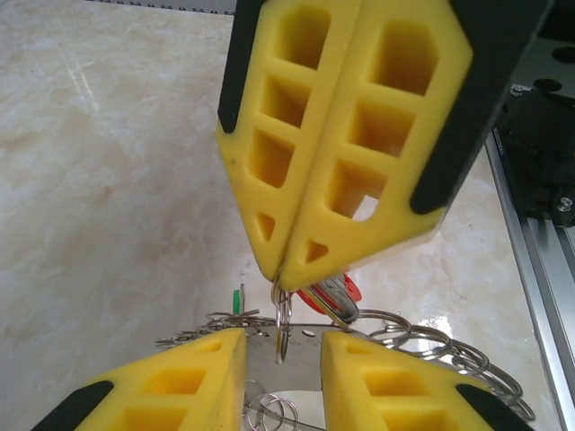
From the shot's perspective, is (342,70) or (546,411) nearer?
(342,70)

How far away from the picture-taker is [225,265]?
27.9 cm

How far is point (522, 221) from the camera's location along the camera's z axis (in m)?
0.314

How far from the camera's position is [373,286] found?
10.65 inches

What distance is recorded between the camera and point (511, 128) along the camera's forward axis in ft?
1.188

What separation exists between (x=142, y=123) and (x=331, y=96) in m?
0.368

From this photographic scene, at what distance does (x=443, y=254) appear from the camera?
0.290m

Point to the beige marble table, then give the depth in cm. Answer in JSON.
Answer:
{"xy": [108, 197], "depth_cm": 31.8}

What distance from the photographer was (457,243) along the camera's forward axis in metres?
0.296

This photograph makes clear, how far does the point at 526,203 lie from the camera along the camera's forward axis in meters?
0.316

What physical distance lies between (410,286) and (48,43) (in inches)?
22.09

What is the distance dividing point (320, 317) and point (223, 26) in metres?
0.468

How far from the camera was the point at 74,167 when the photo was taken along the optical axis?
1.118 feet

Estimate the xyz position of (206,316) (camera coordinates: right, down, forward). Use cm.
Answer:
(-5.4, 7.0, 25.3)

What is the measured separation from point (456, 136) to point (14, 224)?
35.3 cm

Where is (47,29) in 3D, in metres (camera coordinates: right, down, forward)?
(-0.343, -0.277, 0.512)

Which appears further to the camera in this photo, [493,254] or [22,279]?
[493,254]

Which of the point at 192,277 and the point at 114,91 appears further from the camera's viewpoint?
the point at 114,91
